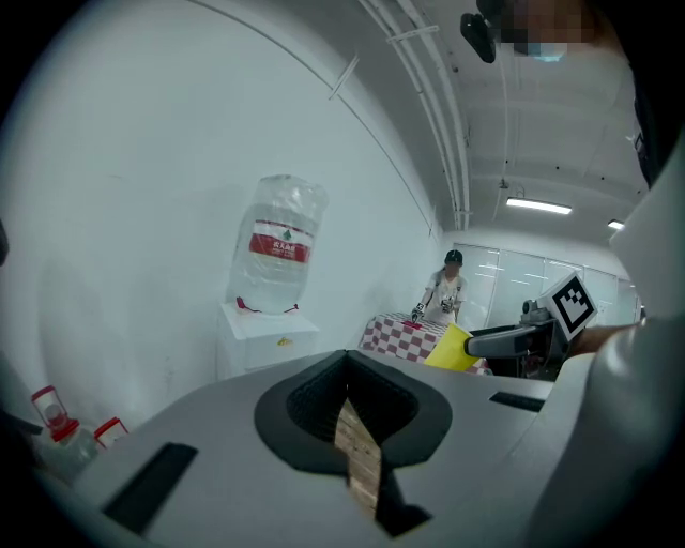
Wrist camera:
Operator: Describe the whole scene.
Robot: A wide-angle view shows a white-walled room with pipes along the ceiling and a large water bottle on a white dispenser. On the right, a gripper with a black-and-white marker is next to something yellow, and a person in a dark cap stands by a table with a checkered cloth in the background. Part of another person's head is visible at the top right.
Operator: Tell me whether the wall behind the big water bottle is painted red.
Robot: No, it's white.
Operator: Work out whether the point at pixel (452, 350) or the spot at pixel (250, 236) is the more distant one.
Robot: spot at pixel (250, 236)
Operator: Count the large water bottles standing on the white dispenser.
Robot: One.
